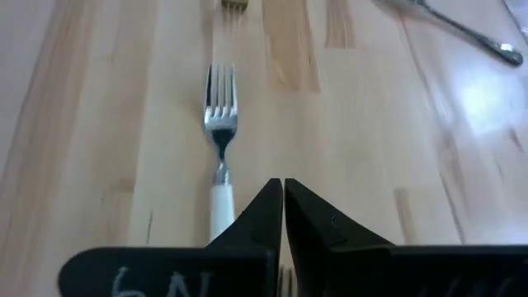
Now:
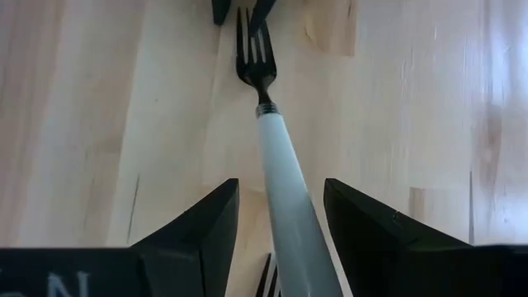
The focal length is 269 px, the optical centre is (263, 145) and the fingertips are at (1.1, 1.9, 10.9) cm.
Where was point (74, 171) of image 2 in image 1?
[92, 211]
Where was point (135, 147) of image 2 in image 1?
[147, 184]
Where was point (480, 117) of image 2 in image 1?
[433, 130]
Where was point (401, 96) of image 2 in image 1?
[366, 119]
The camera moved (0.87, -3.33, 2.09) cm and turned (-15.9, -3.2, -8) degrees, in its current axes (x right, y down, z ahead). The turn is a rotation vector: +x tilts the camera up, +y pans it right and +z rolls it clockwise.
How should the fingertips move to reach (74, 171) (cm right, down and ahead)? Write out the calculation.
In image 1: (92, 211)
Lens distortion: small
Corrected for the turn = (92, 211) rotated by (15.9, 3.2, 8) degrees = (113, 112)
Parallax in y = 112 − 171 = -59 px
Pixels from centre = 112 − 145 = -33 px
Depth = (focal length × move down − pixels from centre × move ahead) / parallax = (269 × (-3.33) − (-33) × 2.09) / (-59) = (-895.77 − (-68.97)) / (-59) = -826.8 / (-59) = 14.0 cm
Right of the camera = (x − centre x) × depth / focal length = (74 − 263) × 14.0 / 269 = -9.8 cm
Down from the camera = (y − centre y) × depth / focal length = (171 − 145) × 14.0 / 269 = 1.4 cm
Offset = (right, down, depth) − fingertips = (-9.8, 1.4, 14.0) − (1.1, 1.9, 10.9) = (-10.9, -0.5, 3.1) cm
Is that point where the fingertips would close? no
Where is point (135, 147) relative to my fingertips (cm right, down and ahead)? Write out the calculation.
In image 1: (147, 184)
Lens distortion: small
Corrected for the turn = (147, 184) rotated by (15.9, 3.2, 8) degrees = (165, 94)
Parallax in y = 94 − 147 = -53 px
Pixels from centre = 94 − 145 = -51 px
Depth = (focal length × move down − pixels from centre × move ahead) / parallax = (269 × (-3.33) − (-51) × 2.09) / (-53) = (-895.77 − (-106.59)) / (-53) = -789.18 / (-53) = 14.9 cm
Right of the camera = (x − centre x) × depth / focal length = (135 − 263) × 14.9 / 269 = -7.1 cm
Down from the camera = (y − centre y) × depth / focal length = (147 − 145) × 14.9 / 269 = 0.1 cm
Offset = (right, down, depth) − fingertips = (-7.1, 0.1, 14.9) − (1.1, 1.9, 10.9) = (-8.2, -1.8, 4.0) cm
Is that point where the fingertips would close? no
